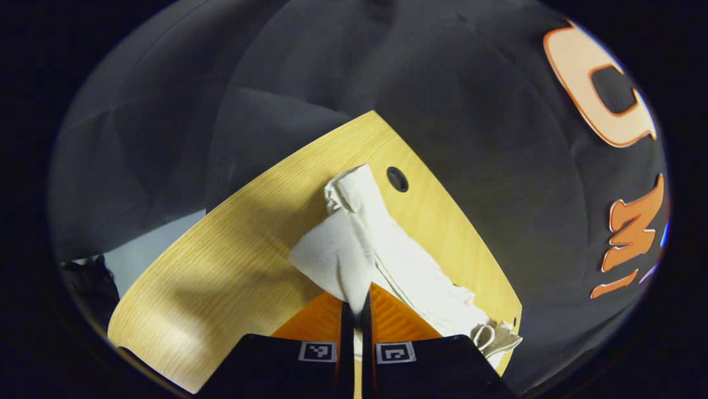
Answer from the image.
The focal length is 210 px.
I'm trying to tell which is farther from the camera, the pale wooden table at column 228, row 257 or the spot at pixel column 466, row 60.
the spot at pixel column 466, row 60
Tell me by how much the spot at pixel column 511, row 253 is farther from the camera than the spot at pixel column 287, row 101. Give it in metres.
0.144 m
Compute the norm of the vector from the pale wooden table at column 228, row 257 to the spot at pixel column 368, row 138. Give it in metres.
0.338 m
What's the distance from my viewpoint to the spot at pixel column 368, row 138 in metres?
0.391 m
depth of the spot at pixel column 206, row 264
Give it in metres.
0.130 m
If I'm looking through this camera, how far away is the spot at pixel column 483, row 328 in metres?
0.298 m
